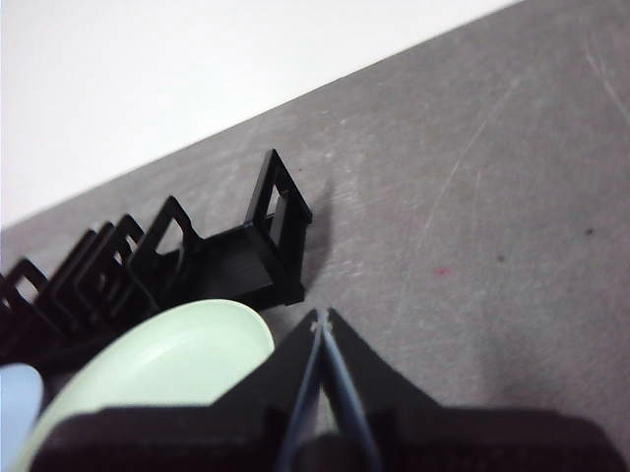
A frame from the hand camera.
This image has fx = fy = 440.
In this image, the depth of point [340, 70] is roughly 74.4 centimetres.
The depth of the green plate near [168, 369] is 30.5 centimetres.
The offset in depth of point [462, 134] relative to point [518, 288] is 16.5 centimetres.
The picture puts point [399, 390] at a depth of 8.4 centimetres.
Along the viewing axis, point [328, 141] lies beyond point [97, 274] by 18.7 centimetres.
The estimated depth of point [9, 415] from the camera is 38.2 centimetres.
The direct distance between point [462, 134] and the green plate near [168, 369] works out to 32.9 centimetres.
